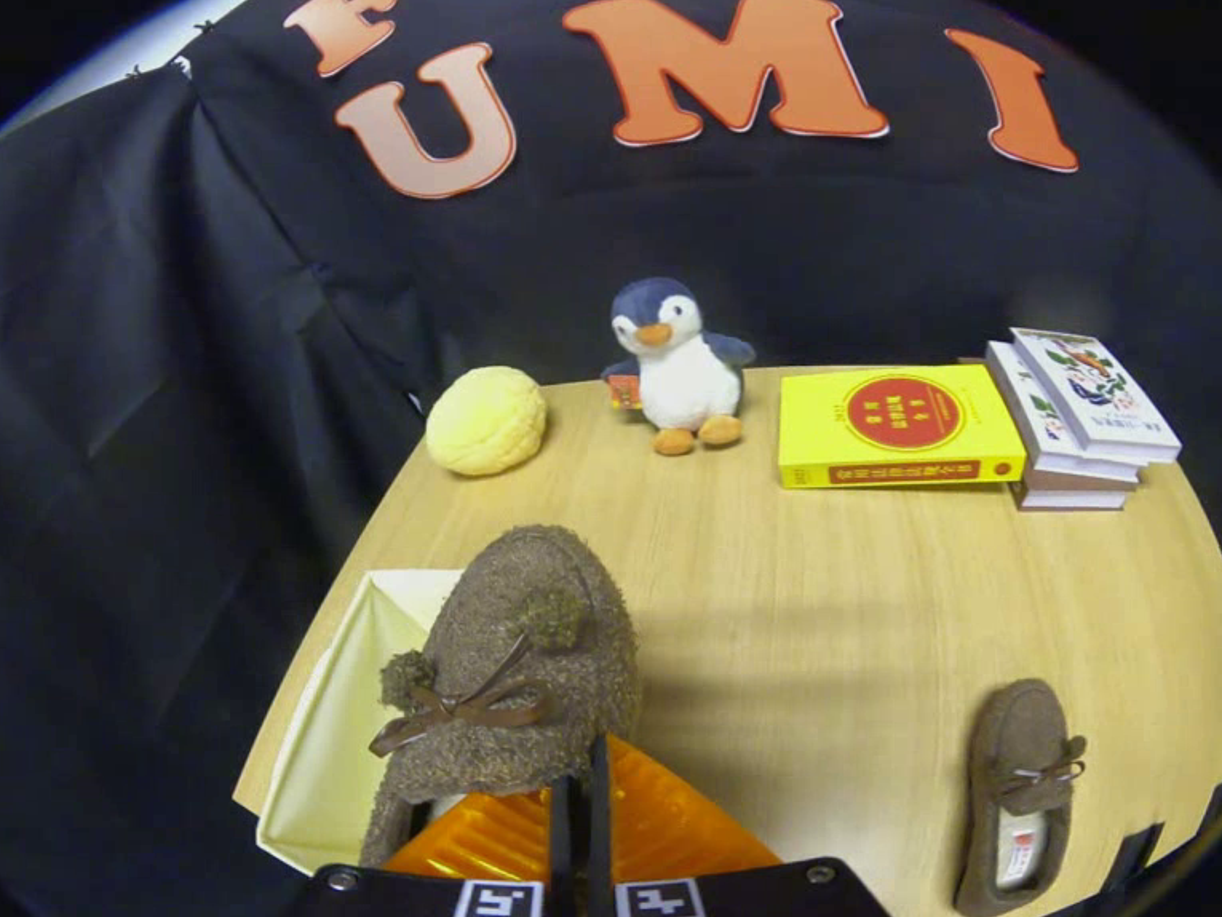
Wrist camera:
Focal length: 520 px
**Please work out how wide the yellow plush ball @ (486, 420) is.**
approximately 15.5 centimetres

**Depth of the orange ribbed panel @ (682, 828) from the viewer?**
approximately 9.0 centimetres

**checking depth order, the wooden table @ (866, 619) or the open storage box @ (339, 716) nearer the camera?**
the open storage box

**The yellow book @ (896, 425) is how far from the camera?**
approximately 47.6 centimetres

